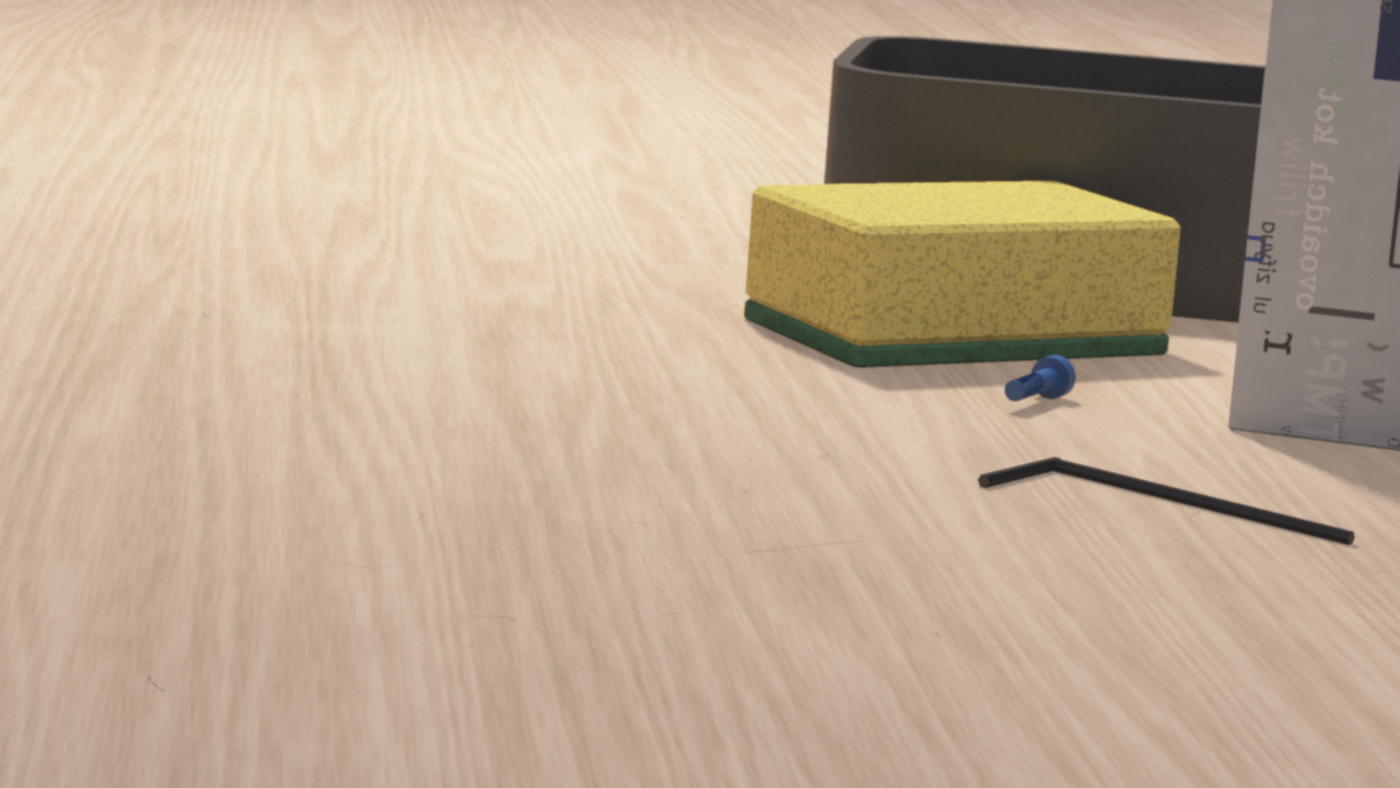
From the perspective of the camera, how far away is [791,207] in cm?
95.2

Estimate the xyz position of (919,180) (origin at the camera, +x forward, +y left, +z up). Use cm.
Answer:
(103.4, -6.7, 6.5)

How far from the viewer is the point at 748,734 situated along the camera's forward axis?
60.9 centimetres

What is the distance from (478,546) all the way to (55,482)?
101mm

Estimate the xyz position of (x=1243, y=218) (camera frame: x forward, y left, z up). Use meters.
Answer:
(1.021, -0.164, 0.053)

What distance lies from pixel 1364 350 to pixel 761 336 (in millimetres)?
179

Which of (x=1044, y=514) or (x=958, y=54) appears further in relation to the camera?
(x=958, y=54)

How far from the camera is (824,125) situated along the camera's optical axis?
1391 millimetres

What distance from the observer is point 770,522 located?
2.485 feet

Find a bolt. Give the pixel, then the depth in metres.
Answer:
(1043, 380), 0.893 metres

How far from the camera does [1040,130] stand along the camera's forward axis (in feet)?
3.36

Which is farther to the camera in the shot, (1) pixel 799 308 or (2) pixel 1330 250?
(1) pixel 799 308

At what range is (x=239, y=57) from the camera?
58.13 inches

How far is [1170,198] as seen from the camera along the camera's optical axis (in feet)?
3.36

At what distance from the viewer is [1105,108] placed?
1.02 m

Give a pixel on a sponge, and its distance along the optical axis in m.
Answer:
(959, 272), 0.933 m

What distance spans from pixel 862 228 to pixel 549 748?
349 millimetres

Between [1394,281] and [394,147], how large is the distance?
0.49 metres

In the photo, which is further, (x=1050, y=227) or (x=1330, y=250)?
(x=1050, y=227)
